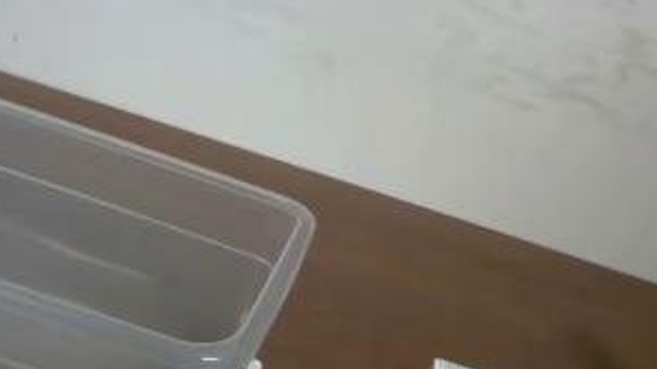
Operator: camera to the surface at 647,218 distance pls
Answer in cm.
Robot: about 62 cm
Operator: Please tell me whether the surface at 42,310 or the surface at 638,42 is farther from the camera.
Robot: the surface at 638,42
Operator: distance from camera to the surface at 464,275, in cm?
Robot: about 55 cm
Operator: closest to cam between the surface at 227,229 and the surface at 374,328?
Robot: the surface at 227,229
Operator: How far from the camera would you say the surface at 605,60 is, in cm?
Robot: about 58 cm
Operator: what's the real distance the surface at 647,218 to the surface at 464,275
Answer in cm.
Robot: about 19 cm
